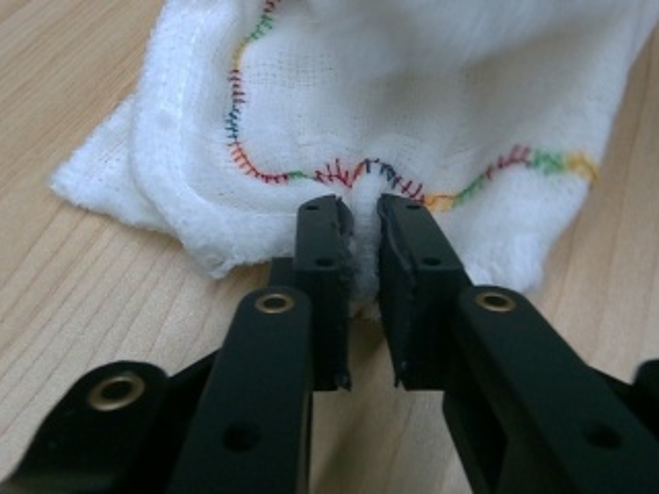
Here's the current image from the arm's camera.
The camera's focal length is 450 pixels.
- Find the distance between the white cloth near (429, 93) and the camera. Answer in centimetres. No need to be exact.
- about 10 centimetres
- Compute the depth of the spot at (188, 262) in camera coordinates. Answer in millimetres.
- about 112 millimetres
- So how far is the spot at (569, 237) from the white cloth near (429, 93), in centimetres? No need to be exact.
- about 5 centimetres
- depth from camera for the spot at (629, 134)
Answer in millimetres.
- about 129 millimetres
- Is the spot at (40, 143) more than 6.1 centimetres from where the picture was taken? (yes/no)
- yes
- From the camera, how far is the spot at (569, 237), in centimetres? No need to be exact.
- about 12 centimetres
